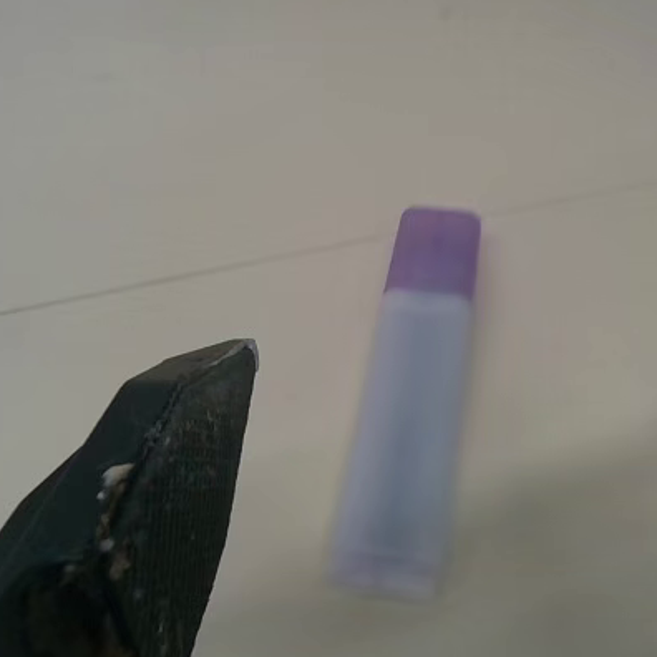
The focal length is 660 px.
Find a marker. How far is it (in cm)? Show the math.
Position in the image: (412, 400)
Edge pixels: (363, 392), (463, 409)
Size in pixels = √((463 − 363)² + (409 − 392)²) = 101 px
True size ≈ 2.9 cm
Distance = focal length × true size / size in pixels = 660 × 2.9 / 101 = 19.0 cm
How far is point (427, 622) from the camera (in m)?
0.15
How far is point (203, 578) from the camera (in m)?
0.08
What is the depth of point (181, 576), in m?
0.07
